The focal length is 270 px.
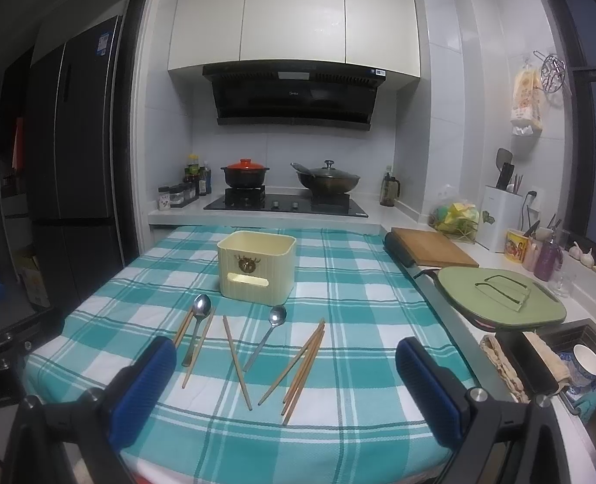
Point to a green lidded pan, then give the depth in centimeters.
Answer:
[502, 295], 49.4 centimeters

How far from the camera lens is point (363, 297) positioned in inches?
24.69

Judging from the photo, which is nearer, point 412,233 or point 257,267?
point 257,267

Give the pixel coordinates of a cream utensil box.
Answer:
[257,265]

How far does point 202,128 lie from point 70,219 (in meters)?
0.956

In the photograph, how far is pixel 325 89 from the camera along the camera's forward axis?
1.242m

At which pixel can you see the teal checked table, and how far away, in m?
[355,288], 0.671 m

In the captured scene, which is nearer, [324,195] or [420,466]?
[420,466]

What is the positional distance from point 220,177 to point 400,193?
1.083 m

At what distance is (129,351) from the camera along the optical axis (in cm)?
38.3

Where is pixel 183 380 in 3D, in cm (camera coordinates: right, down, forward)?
(-17.7, 21.4, 34.5)

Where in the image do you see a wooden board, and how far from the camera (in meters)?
[433, 247], 0.773 meters

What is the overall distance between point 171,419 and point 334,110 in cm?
147.6

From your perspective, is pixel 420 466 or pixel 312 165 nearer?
pixel 420 466

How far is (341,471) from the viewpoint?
0.227 metres

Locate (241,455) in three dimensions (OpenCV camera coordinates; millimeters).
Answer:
(-66, 259, 243)

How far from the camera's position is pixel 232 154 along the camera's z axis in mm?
1544

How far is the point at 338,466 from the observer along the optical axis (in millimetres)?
234

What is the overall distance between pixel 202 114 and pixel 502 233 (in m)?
1.705

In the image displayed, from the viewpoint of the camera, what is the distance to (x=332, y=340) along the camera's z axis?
1.560 ft

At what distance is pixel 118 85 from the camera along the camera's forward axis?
2.639ft
